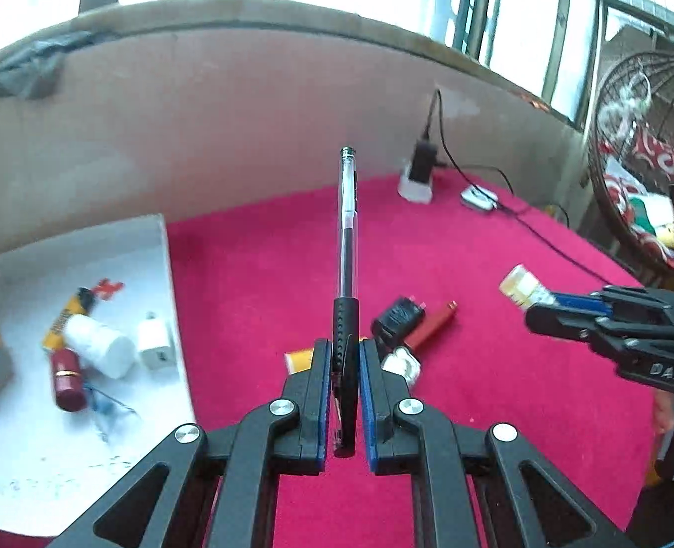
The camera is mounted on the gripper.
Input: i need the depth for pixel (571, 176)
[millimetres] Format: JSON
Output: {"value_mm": 1485}
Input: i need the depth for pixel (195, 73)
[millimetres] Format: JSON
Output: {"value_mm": 269}
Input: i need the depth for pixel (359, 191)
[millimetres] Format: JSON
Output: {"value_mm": 486}
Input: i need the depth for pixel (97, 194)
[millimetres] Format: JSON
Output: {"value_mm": 272}
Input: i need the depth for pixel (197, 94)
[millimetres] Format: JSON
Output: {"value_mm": 287}
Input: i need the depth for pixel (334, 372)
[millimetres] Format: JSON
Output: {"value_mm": 110}
